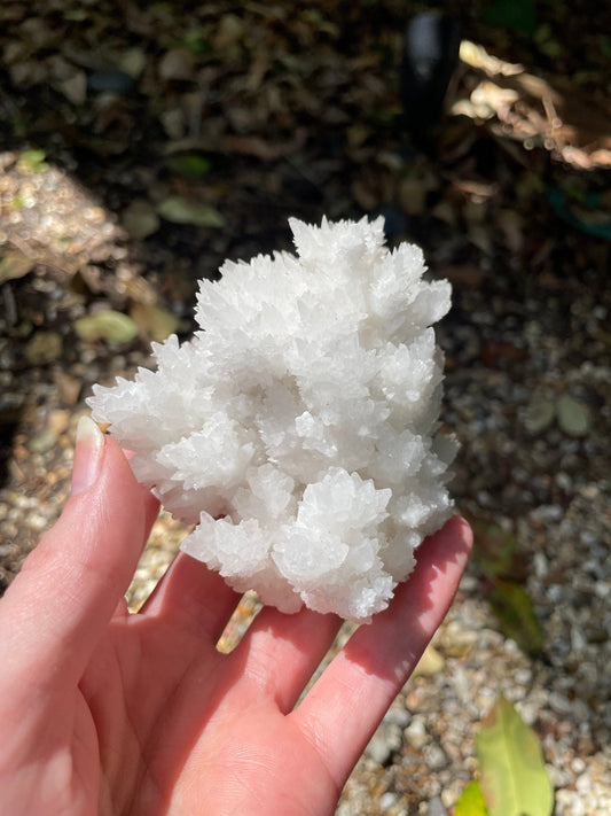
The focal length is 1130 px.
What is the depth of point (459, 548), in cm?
91.1
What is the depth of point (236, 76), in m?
1.476
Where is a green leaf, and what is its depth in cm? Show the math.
Pixel: (517, 615)
Edge pixels: (496, 579), (537, 653)
Size in pixels = sqrt((537 - 496)**2 + (653 - 579)**2) = 85 px
True size ~ 8.1 cm
Depth = focal length * true size / size in pixels = 1130 * 8.1 / 85 = 107.7 cm
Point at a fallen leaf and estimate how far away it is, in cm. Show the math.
Pixel: (189, 212)
Edge pixels: (157, 204), (224, 220)
Size in pixels = sqrt((224 - 157)**2 + (220 - 204)**2) = 69 px
True size ~ 7.9 cm
Depth = focal length * true size / size in pixels = 1130 * 7.9 / 69 = 129.4 cm
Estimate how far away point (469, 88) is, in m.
1.456
